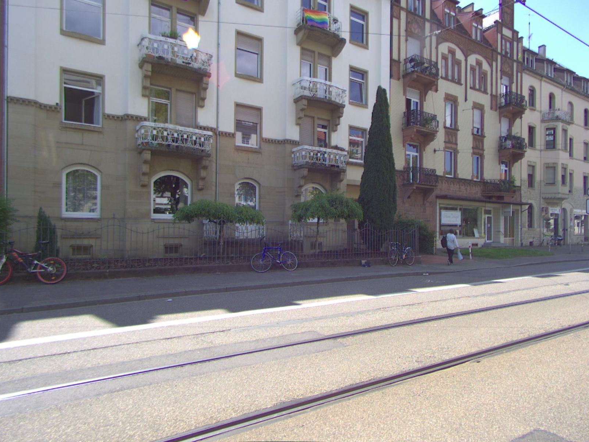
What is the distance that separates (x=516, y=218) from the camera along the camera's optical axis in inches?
1280

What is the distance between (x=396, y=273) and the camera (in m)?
12.5

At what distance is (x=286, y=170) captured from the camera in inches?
752

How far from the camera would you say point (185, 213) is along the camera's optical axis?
43.5ft

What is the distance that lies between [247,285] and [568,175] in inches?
1645

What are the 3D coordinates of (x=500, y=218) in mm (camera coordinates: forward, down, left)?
(31224, -230, -17371)

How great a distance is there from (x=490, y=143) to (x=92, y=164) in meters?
29.3

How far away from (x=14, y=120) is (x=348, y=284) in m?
13.1

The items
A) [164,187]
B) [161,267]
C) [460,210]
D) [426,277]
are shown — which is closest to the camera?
[161,267]

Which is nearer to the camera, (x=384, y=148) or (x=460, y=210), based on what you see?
(x=384, y=148)

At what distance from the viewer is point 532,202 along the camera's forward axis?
3413 cm

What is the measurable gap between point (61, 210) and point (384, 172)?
1327 centimetres

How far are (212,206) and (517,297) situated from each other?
360 inches

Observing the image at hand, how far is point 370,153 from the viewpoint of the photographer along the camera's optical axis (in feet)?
52.0

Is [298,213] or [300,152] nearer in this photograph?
[298,213]

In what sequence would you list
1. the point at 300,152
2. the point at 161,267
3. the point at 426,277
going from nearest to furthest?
the point at 161,267 → the point at 426,277 → the point at 300,152

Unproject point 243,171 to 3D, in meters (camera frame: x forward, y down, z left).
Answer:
(18.20, -2.37, 2.60)

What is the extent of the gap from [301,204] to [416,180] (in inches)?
478

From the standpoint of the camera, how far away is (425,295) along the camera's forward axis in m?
8.24

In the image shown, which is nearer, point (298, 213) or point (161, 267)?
point (161, 267)

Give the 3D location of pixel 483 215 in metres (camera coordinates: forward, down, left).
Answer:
(31.03, -0.47, -15.83)

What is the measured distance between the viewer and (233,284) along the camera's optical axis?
8.81 meters

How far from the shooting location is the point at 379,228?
1546 cm
